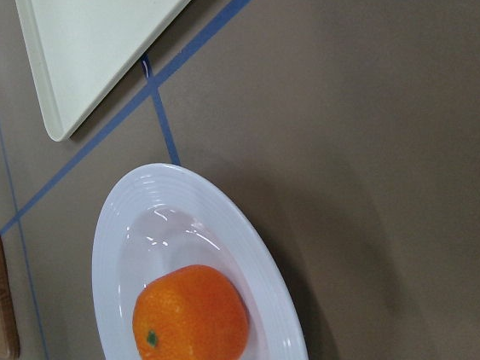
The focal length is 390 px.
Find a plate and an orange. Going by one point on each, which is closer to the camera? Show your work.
Plate: at (164, 221), depth ~ 28.5 cm
Orange: at (189, 313), depth ~ 22.3 cm
Depths: 22.3 < 28.5
Closer to the camera: orange
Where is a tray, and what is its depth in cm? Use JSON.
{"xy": [92, 8], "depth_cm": 37.3}
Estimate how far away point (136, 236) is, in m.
0.31
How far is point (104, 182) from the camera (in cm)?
38.9
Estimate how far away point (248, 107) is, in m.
0.25
